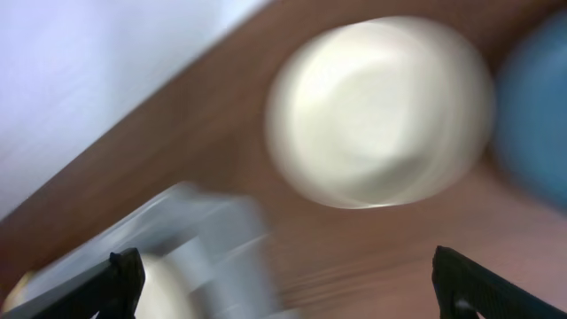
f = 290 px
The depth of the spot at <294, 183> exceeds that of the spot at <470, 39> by 82 millimeters.
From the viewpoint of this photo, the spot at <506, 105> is 289 millimeters away.
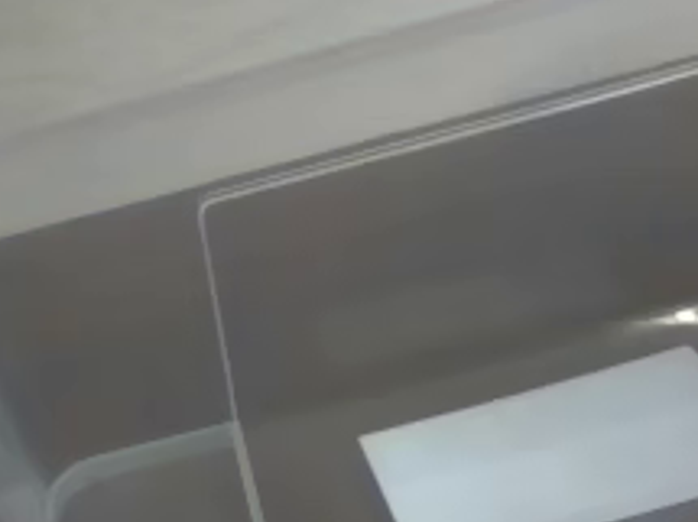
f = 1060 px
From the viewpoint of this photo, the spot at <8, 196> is 340 millimeters away.
